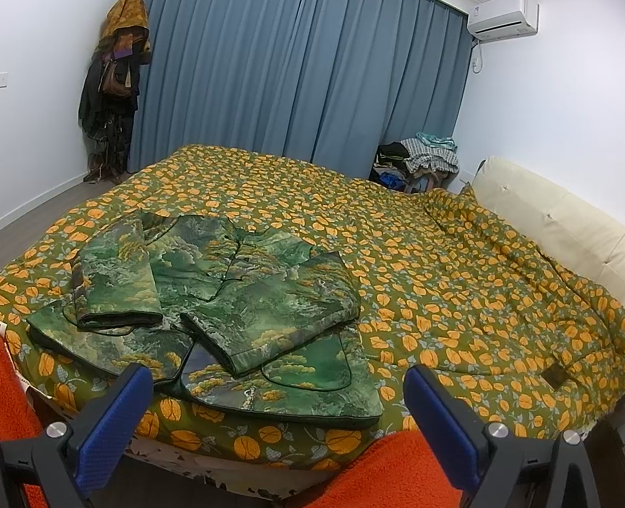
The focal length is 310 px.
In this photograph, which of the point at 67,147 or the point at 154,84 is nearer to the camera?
the point at 67,147

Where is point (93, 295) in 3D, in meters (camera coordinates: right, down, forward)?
(-0.360, 0.063, 0.405)

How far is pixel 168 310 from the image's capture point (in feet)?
1.534

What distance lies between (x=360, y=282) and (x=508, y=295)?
644 millimetres

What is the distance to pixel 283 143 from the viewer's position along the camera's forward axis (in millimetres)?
2584

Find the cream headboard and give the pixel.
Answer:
[579, 239]

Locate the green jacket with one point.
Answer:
[213,308]

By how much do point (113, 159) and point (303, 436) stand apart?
2.875 metres

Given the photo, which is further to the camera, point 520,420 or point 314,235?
point 314,235

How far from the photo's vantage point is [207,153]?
65.14 inches

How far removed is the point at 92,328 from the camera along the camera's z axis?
1.205ft

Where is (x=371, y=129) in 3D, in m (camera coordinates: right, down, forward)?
(0.545, -1.100, 2.521)

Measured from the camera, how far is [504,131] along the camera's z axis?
1.809m

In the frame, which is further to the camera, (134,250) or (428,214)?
(428,214)

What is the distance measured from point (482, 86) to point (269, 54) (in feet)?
6.140

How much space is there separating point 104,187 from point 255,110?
150.0 cm

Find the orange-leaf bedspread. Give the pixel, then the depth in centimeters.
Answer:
(456, 289), 95.5 centimeters

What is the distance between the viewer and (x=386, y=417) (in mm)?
410

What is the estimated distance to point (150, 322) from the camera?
0.427 m

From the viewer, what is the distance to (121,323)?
15.60 inches
